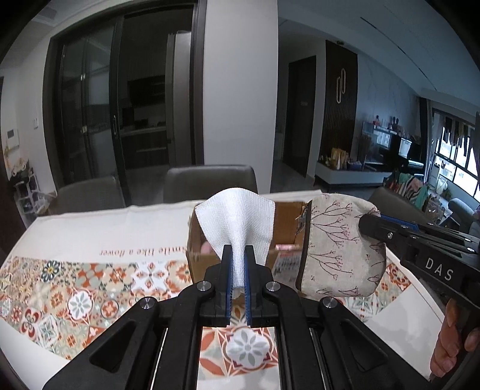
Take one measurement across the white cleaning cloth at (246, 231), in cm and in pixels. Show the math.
Actual size ≈ 5.2 cm
Endpoints: (214, 249), (273, 217)
Apparent size = sqrt((273 - 214)^2 + (249 - 217)^2) = 67 px
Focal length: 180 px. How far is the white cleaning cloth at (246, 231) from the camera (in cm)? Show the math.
Distance from the camera = focal length * actual size / apparent size = 180 * 5.2 / 67 = 14.0 cm
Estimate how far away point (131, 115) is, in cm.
285.5
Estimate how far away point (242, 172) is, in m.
0.724
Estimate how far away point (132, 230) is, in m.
0.512
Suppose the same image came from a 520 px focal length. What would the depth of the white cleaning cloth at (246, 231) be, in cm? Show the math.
Distance from the camera = focal length * actual size / apparent size = 520 * 5.2 / 67 = 40.4 cm
